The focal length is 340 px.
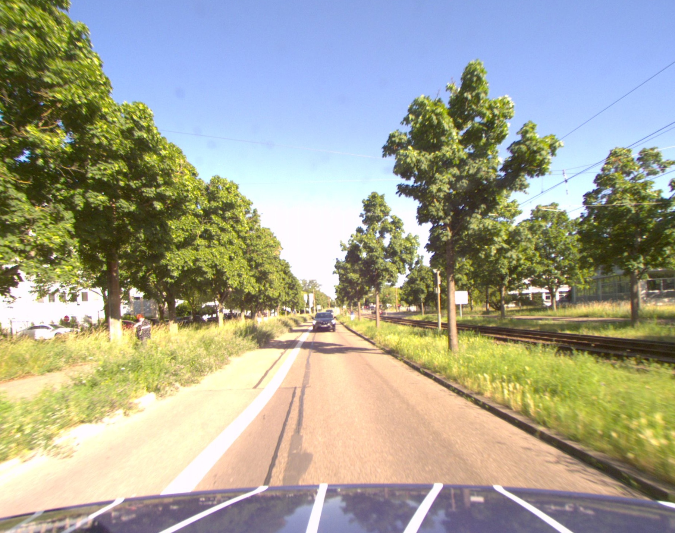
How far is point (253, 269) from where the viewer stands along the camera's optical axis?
31.9 m

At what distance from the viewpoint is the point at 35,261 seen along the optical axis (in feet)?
31.3

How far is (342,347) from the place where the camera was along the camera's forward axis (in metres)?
14.9

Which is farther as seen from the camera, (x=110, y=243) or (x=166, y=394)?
(x=110, y=243)

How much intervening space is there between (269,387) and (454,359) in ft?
15.9

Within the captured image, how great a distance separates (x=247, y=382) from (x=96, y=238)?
21.9 feet

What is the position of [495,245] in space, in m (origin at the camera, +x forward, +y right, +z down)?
(8.61, 3.82, -0.45)

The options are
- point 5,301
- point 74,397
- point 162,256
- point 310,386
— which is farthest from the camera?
point 162,256

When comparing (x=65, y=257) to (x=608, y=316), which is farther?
(x=608, y=316)

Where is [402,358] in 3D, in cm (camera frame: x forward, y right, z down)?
(1036, 202, 288)

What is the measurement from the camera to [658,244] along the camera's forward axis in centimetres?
1628

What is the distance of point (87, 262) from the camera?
13988 millimetres

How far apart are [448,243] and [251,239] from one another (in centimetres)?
2495

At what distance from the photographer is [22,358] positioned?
786 cm

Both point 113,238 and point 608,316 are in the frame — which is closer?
point 113,238

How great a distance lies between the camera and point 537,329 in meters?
21.6

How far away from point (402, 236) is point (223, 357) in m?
15.9

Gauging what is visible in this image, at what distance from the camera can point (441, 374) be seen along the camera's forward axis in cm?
758

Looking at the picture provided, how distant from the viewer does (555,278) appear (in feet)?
133

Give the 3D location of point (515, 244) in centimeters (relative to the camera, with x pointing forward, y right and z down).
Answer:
(914, 458, -51)

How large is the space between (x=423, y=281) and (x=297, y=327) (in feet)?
81.0

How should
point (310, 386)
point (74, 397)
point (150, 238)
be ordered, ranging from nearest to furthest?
1. point (74, 397)
2. point (310, 386)
3. point (150, 238)

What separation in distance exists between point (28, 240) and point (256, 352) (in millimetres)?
8163
